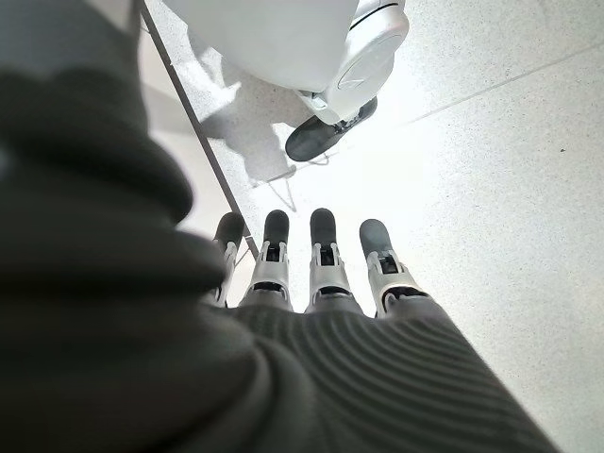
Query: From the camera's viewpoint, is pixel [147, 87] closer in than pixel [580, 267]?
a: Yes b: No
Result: a
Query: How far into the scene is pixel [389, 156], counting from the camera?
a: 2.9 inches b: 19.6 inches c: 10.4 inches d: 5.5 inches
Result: b
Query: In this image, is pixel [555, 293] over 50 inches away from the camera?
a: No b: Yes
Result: a
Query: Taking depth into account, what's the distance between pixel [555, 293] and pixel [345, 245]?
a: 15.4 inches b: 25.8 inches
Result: a
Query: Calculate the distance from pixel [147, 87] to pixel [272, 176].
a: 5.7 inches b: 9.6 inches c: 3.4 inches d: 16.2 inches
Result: b
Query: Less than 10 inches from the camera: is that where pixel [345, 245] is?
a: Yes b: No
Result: b
